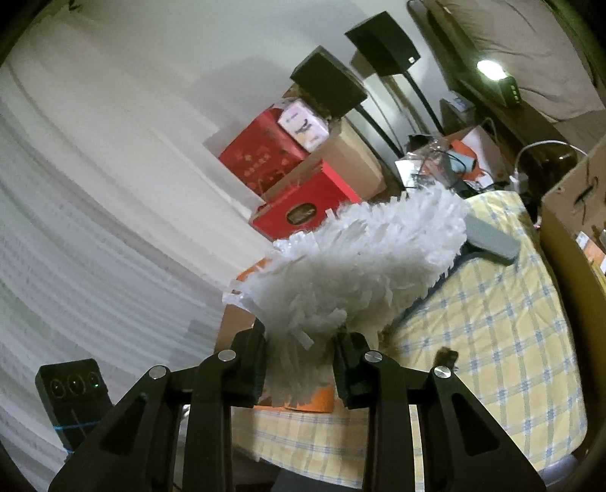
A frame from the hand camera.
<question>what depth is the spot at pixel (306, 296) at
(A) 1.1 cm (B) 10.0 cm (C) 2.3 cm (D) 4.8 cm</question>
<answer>(B)</answer>
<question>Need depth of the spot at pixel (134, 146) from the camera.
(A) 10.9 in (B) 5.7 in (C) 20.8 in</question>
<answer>(C)</answer>
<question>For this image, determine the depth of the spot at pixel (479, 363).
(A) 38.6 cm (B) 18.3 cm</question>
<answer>(B)</answer>
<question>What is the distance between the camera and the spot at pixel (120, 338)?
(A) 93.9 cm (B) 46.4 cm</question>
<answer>(B)</answer>
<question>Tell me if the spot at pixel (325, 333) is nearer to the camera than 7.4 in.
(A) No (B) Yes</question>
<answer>(B)</answer>
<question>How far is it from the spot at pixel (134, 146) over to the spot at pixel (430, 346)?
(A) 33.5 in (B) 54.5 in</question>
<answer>(A)</answer>
